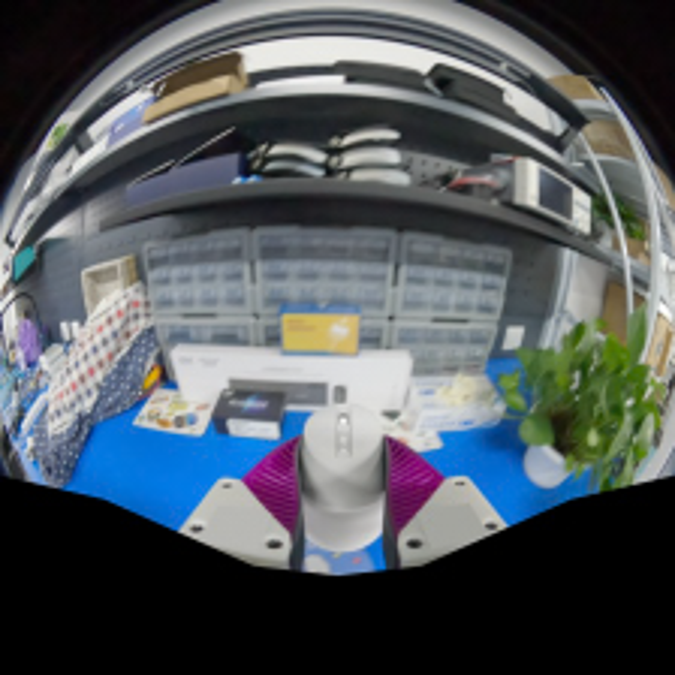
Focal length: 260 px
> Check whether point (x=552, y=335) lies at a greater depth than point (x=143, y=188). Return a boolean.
True
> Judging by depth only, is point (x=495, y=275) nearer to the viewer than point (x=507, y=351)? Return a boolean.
True
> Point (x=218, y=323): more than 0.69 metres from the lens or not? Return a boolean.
False
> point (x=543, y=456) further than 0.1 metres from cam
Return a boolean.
True
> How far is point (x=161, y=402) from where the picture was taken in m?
~0.542 metres
